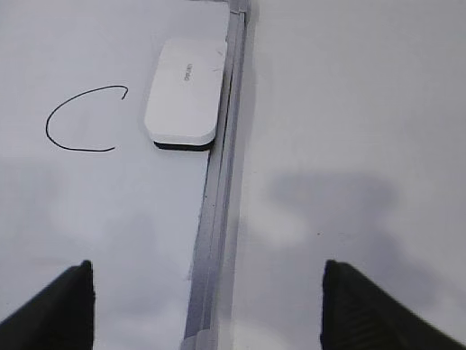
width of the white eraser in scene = 61 mm
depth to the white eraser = 367 mm
